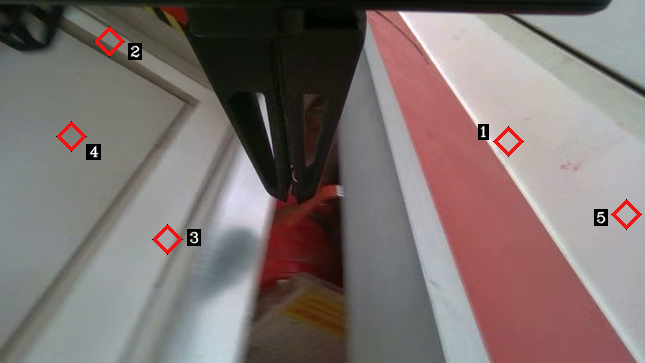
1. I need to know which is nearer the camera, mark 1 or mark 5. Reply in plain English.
Mark 5, by the look of it.
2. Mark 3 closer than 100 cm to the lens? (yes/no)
Yes
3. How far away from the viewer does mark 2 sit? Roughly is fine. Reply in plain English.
Looks like 114 cm.
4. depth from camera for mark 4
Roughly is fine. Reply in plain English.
The depth is 88 cm.
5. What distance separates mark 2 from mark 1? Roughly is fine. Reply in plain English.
Straight line: 132 cm.
